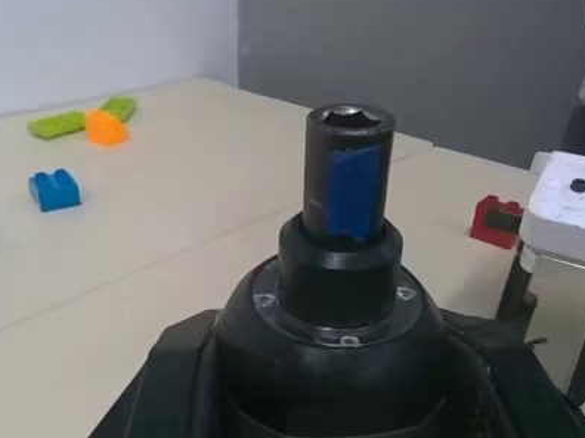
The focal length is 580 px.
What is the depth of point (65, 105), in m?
0.68
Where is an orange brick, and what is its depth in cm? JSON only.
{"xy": [105, 129], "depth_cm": 57.0}
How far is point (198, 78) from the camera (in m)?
0.81
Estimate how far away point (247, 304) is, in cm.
8.1
